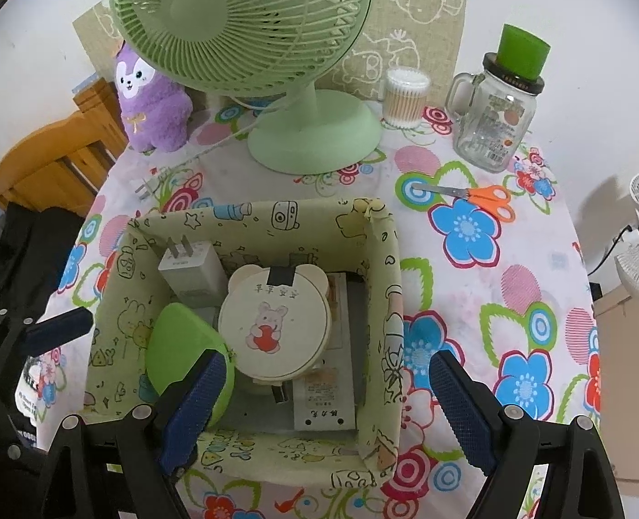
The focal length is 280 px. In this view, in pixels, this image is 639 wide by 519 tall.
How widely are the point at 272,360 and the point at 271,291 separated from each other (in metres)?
0.044

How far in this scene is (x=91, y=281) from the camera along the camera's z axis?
10.91 inches

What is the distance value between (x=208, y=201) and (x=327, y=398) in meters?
0.250

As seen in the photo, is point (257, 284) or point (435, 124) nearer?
point (257, 284)

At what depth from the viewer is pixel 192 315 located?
0.570 ft

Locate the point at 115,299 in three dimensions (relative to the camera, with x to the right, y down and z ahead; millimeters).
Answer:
(-146, 26, 161)

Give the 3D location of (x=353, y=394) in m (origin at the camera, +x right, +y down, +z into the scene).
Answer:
(0.023, 0.094, 0.179)

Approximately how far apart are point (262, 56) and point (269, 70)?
0.015 m

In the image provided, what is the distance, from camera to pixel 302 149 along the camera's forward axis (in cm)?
30.9

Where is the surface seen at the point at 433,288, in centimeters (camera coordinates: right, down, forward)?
(10.3, 2.5, 23.7)

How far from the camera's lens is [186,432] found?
0.072 m

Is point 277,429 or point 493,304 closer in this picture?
point 277,429

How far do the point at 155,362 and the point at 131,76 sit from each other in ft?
1.224

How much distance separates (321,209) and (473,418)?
0.443ft

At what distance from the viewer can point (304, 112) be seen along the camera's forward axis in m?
0.304

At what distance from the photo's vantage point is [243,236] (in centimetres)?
18.9

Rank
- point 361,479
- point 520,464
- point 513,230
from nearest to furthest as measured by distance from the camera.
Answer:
point 520,464, point 361,479, point 513,230

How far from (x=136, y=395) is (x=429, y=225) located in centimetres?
30.6

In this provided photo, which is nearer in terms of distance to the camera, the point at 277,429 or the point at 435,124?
the point at 277,429

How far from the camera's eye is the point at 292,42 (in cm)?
14.4

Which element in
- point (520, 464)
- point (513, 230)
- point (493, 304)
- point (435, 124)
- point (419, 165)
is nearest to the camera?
point (520, 464)

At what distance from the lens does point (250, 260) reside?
214 mm

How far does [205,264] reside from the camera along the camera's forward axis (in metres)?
0.179
